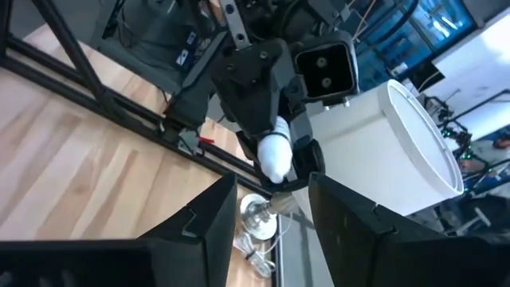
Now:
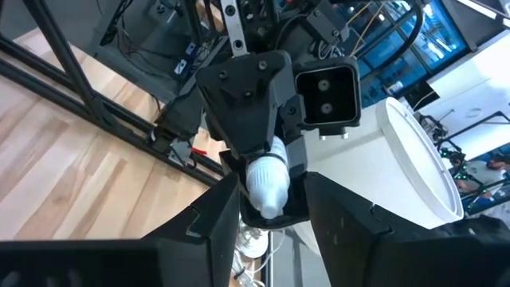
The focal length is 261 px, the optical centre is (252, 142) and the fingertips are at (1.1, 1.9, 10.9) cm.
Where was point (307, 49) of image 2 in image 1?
[309, 30]
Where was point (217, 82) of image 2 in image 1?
[226, 74]
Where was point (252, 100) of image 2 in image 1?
[258, 86]
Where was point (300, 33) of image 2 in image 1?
[303, 15]
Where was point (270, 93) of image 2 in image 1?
[272, 79]
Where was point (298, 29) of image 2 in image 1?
[300, 12]
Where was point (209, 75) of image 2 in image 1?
[219, 68]
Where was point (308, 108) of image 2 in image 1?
[310, 84]
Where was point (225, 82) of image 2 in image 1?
[234, 73]
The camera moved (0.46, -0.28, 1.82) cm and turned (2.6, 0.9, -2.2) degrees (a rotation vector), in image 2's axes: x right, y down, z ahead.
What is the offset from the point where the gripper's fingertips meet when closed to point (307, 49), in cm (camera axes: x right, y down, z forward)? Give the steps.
Match in image 1: (309, 30)
Lens distortion: small
Corrected for the turn = (309, 30) rotated by (-2.6, -0.9, 2.2) degrees = (308, 46)
Disparity in y = 46 − 49 = -3 px, too small to triangulate
Depth by eye ≈ 21.6 cm
Right of the camera = (x − centre x) × depth / focal length = (307 − 252) × 21.6 / 261 = 4.6 cm
Down from the camera = (y − centre y) × depth / focal length = (49 − 142) × 21.6 / 261 = -7.7 cm
From the fingertips = (right, down, depth) − fingertips = (4.6, -7.7, 21.6) − (1.1, 1.9, 10.9) = (3.5, -9.6, 10.7) cm
Would the fingertips close on that exact spot? no
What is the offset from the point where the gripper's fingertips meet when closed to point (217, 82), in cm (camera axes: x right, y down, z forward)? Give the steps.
Match in image 1: (226, 74)
Lens distortion: small
Corrected for the turn = (226, 74) rotated by (-2.6, -0.9, 2.2) degrees = (225, 85)
Disparity in x = 225 − 217 = 8 px, too small to triangulate
Depth by eye ≈ 14.8 cm
Right of the camera = (x − centre x) × depth / focal length = (217 − 252) × 14.8 / 261 = -2.0 cm
Down from the camera = (y − centre y) × depth / focal length = (82 − 142) × 14.8 / 261 = -3.4 cm
From the fingertips = (right, down, depth) − fingertips = (-2.0, -3.4, 14.8) − (1.1, 1.9, 10.9) = (-3.1, -5.3, 3.9) cm
Would the fingertips close on that exact spot? no
